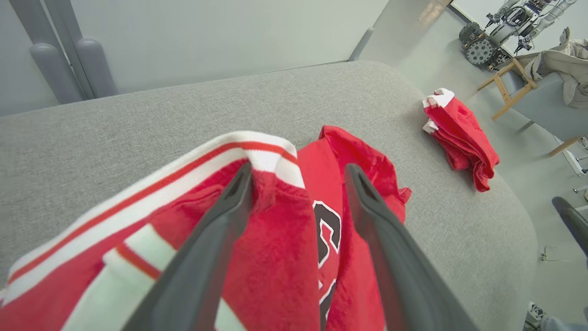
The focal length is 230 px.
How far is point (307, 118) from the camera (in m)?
0.317
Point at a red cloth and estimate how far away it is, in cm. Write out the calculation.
Position in the image: (460, 136)
Edge pixels: (434, 95), (488, 181)
Size in the image = sqrt((488 - 434)^2 + (181 - 95)^2) = 102 px
Real size ≈ 17.1 cm
Distance = focal length * real size / size in the image = 230 * 17.1 / 102 = 38.6 cm
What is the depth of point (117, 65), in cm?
47.9
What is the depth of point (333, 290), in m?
0.166
